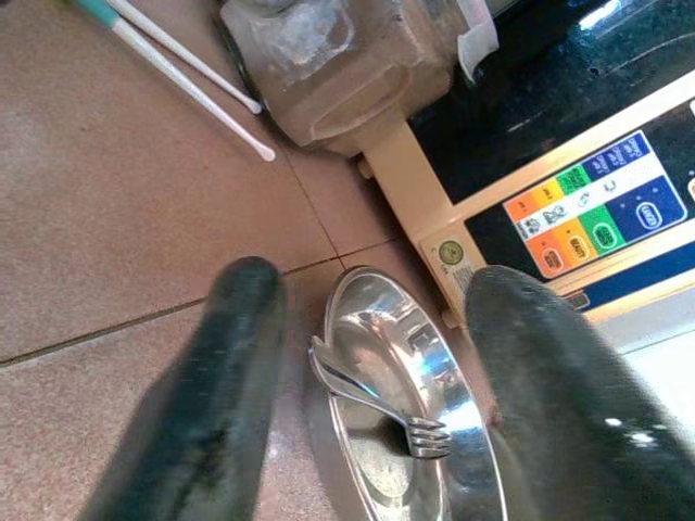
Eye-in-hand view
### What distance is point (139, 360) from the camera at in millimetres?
139 mm

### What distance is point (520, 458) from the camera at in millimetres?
74 mm

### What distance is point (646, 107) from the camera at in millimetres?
289 mm

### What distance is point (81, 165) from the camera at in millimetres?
153 mm

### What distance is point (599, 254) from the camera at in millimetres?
315 mm

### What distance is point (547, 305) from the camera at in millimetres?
77 mm

